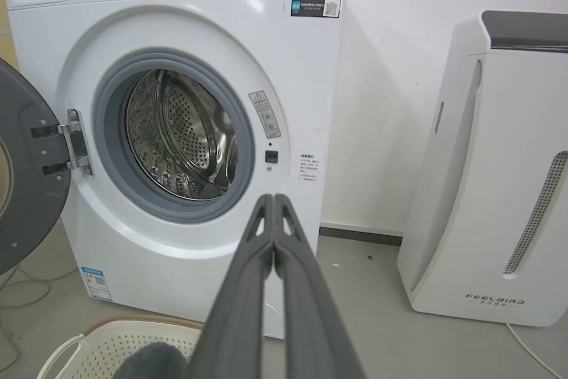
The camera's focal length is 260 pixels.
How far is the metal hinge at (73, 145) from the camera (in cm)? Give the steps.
Real span ≈ 11.3 cm
Opposite edges: (67, 112), (78, 167)
Span in the image = √((78 − 67)² + (167 − 112)²) = 56 px
Distance from the camera = focal length × real span ÷ span in the image = 260 × 11.3 ÷ 56 = 52.5 cm
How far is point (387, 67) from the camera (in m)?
0.797
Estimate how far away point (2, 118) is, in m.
0.413
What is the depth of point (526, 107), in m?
0.467
